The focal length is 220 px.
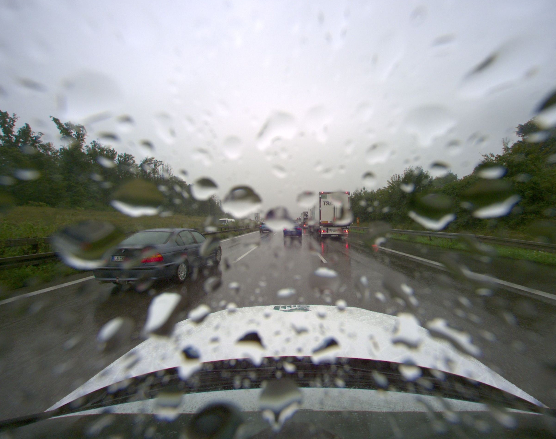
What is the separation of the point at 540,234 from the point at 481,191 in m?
4.83

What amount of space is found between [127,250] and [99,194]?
86857 millimetres

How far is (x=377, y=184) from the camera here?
1745 centimetres

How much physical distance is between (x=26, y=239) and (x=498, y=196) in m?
21.6

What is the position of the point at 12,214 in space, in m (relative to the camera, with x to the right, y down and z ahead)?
(-34.50, -0.63, 31.00)

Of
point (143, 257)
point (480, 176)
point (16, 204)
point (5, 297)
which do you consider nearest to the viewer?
point (143, 257)

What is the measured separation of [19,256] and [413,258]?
12350 millimetres

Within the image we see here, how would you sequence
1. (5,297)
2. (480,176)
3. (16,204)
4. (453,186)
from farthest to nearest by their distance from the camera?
(16,204)
(453,186)
(480,176)
(5,297)

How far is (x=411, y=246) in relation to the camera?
16626 millimetres

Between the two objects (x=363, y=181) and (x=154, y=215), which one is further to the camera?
(x=154, y=215)

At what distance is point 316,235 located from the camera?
18891 mm

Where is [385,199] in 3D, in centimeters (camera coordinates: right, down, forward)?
(1468, -272, 2954)

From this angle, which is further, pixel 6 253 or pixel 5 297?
pixel 6 253

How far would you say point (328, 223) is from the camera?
738 inches

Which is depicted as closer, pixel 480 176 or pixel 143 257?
pixel 143 257

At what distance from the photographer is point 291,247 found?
20291mm

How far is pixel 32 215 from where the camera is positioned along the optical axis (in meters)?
32.7

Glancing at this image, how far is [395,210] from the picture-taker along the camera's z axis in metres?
26.3

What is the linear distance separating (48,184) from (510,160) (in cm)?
6754

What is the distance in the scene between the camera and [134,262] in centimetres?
479

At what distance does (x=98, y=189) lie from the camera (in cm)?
7146

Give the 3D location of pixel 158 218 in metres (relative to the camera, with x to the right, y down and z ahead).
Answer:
(-32.75, -0.23, 63.41)

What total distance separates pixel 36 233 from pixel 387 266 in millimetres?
10853
